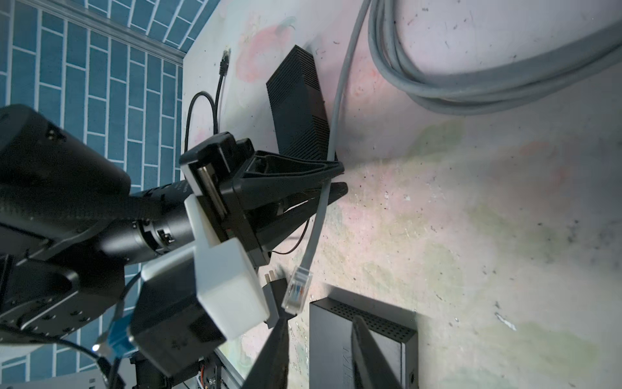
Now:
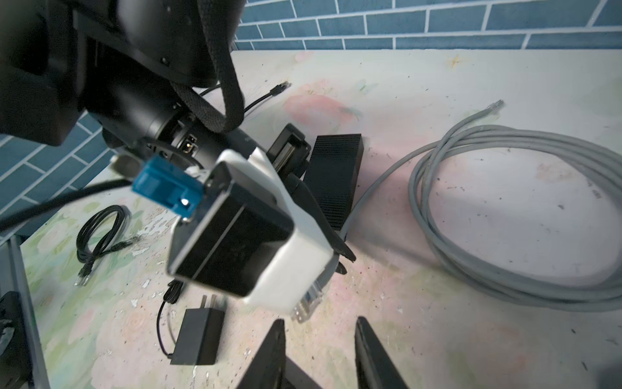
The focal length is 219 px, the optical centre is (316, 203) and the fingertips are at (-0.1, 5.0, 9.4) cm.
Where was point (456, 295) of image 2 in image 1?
[458, 144]
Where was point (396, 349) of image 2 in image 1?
[416, 236]
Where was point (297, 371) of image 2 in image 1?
[348, 294]
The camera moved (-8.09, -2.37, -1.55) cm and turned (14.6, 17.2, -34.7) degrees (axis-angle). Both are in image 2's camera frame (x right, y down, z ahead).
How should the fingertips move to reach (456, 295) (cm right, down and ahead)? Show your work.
Match in image 1: (458, 144)
Lens distortion: small
Without the rotation = (458, 144) rotated by (-14.6, -17.2, 34.7) degrees = (373, 264)
Disparity in x = 373 - 456 = -83 px
Pixels from centre = 373 - 316 = 57 px
Depth = (focal length * move right - pixels from centre * move ahead) / disparity = (219 * (-8.09) - 57 * (-1.55)) / (-83) = (-1771.71 - (-88.35)) / (-83) = -1683.36 / (-83) = 20.3 cm
Right of the camera ~ 13.0 cm
Down from the camera ~ 7.9 cm
From the fingertips = (right, down, depth) - fingertips = (13.0, 7.9, 20.3) - (-0.1, 5.0, 9.4) = (13.1, 2.9, 10.9) cm
Between the fingers? no
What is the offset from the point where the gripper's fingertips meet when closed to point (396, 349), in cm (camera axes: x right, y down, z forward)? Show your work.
Match in image 1: (416, 236)
Lens distortion: small
Without the rotation = (416, 236) rotated by (-14.6, -17.2, 34.7) degrees = (300, 324)
Disparity in x = 300 - 396 = -96 px
Pixels from centre = 300 - 316 = -16 px
Depth = (focal length * move right - pixels from centre * move ahead) / disparity = (219 * (-8.09) - (-16) * (-1.55)) / (-96) = (-1771.71 - 24.8) / (-96) = -1796.51 / (-96) = 18.7 cm
Right of the camera ~ 6.8 cm
Down from the camera ~ 11.7 cm
From the fingertips = (right, down, depth) - fingertips = (6.8, 11.7, 18.7) - (-0.1, 5.0, 9.4) = (6.9, 6.7, 9.3) cm
Between the fingers? no
